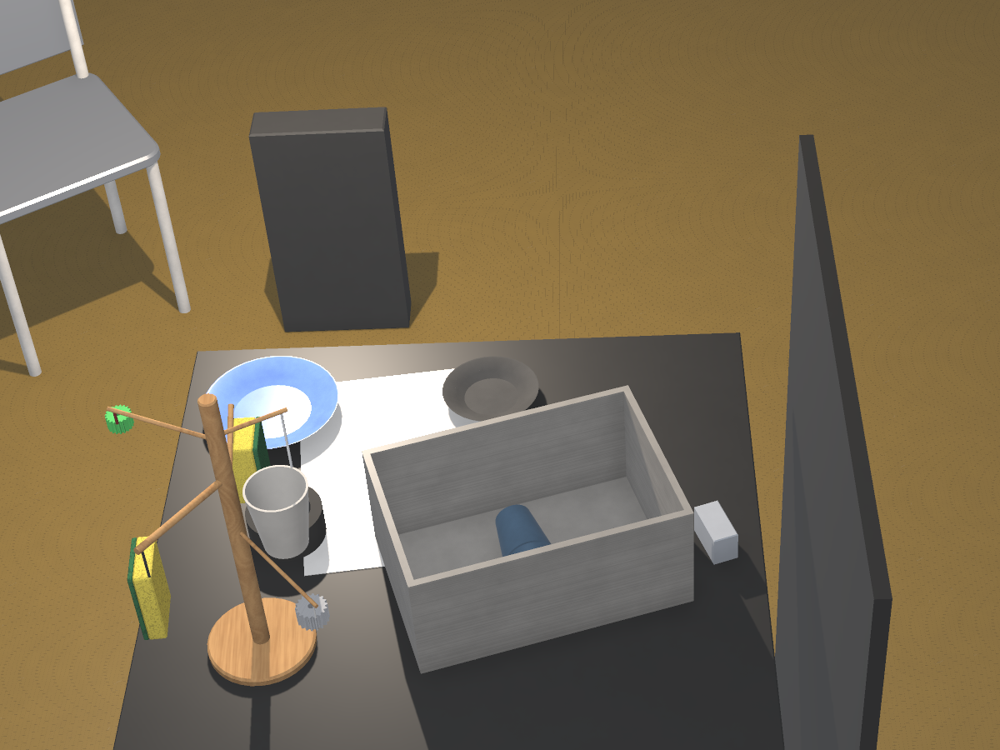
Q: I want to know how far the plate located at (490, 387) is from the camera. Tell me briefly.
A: The plate located at (490, 387) lies at roughly 9.6 ft from the camera.
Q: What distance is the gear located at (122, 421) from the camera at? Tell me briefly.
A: The range from the camera to the gear located at (122, 421) is 7.7 ft.
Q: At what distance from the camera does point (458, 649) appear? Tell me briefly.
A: In camera coordinates, point (458, 649) has a depth of 8.2 ft.
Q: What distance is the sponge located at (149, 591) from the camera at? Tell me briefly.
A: The sponge located at (149, 591) sits 7.6 ft from the camera.
